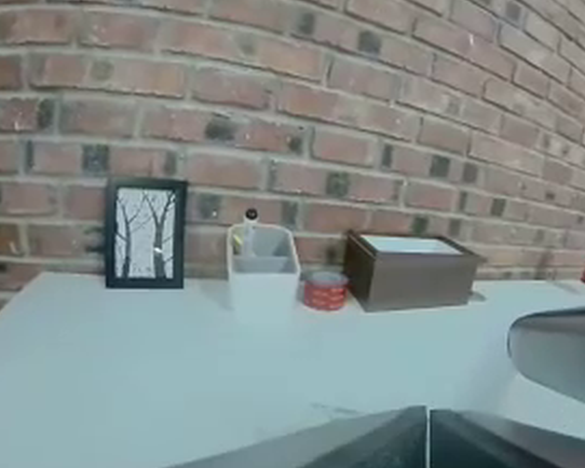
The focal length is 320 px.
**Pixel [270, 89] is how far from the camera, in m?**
approx. 0.478 metres

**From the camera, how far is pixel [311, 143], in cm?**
approx. 51.0 centimetres

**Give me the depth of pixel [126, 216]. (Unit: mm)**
approx. 476 millimetres

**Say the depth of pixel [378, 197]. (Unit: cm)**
approx. 55.1 centimetres

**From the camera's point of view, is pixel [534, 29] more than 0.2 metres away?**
yes

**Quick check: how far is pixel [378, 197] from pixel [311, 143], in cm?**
approx. 14.7 centimetres

